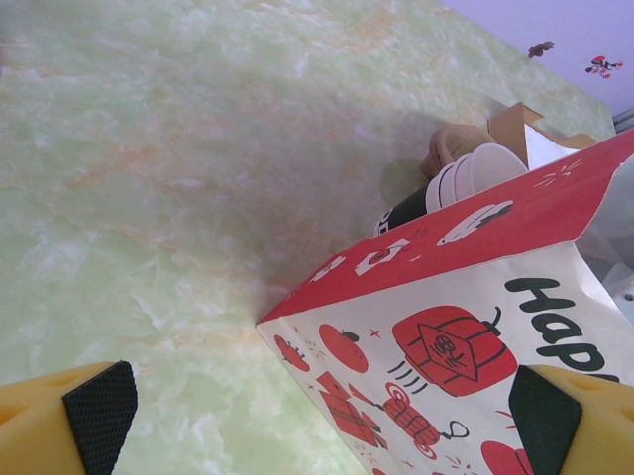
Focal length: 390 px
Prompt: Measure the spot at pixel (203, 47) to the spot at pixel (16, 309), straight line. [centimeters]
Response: 28.6

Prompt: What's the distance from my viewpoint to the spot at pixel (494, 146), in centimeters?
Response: 32.0

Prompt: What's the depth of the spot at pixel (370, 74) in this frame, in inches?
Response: 19.4

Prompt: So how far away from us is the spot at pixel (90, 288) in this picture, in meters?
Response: 0.283

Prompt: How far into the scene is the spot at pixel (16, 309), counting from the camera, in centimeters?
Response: 25.9

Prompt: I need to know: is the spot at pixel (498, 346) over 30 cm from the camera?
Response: no

